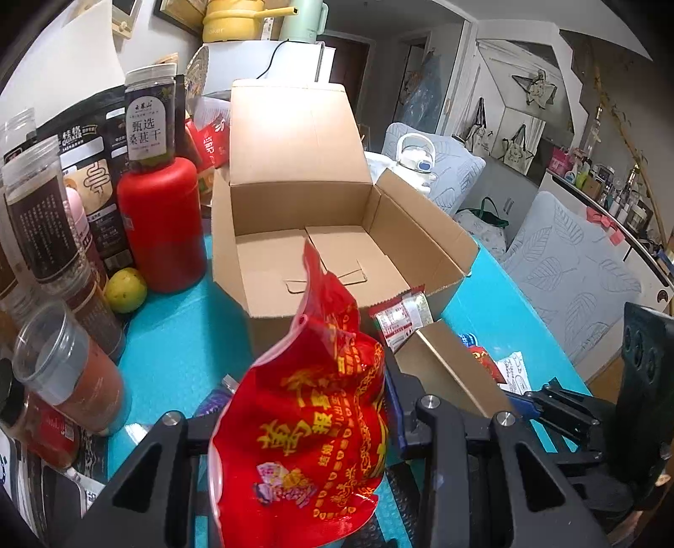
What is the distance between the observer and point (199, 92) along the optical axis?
48.9cm

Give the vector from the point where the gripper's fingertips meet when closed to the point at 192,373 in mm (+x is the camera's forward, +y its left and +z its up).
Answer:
(89, 143, -53)

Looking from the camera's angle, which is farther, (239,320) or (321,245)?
(321,245)

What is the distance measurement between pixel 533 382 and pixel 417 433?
13.33 inches

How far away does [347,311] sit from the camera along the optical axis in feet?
0.30

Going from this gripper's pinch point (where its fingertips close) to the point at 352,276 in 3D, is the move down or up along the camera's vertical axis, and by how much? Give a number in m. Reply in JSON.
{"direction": "up", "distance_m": 0.048}

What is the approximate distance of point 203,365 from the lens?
0.753 feet

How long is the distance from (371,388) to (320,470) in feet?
0.11

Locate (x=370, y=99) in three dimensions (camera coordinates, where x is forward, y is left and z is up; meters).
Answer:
(2.859, -0.470, 2.550)

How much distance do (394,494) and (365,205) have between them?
421mm

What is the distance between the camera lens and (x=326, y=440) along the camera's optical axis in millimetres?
68

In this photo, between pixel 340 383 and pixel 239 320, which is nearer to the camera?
pixel 340 383

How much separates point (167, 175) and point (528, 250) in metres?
0.83

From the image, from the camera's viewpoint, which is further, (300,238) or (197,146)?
(300,238)

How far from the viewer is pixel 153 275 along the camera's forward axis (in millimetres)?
259

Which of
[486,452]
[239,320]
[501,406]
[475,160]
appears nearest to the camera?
[486,452]

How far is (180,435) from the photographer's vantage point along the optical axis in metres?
0.06

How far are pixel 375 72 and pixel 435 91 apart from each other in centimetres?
167.0

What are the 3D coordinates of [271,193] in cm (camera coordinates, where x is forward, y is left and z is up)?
(35.6, 9.5, 13.6)

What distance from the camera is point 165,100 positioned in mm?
163

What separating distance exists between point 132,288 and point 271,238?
222mm

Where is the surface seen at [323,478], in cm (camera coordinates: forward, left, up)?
(6.6, 0.4, -6.1)

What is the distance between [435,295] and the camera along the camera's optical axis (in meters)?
0.25

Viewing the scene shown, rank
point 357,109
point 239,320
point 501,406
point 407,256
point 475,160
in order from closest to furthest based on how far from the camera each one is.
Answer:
point 501,406, point 239,320, point 407,256, point 475,160, point 357,109

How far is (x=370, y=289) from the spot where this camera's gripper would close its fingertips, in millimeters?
227

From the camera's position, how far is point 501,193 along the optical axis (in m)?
1.86

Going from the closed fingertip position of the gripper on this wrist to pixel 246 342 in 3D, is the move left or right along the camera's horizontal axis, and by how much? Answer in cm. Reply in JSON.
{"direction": "left", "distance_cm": 9.5}
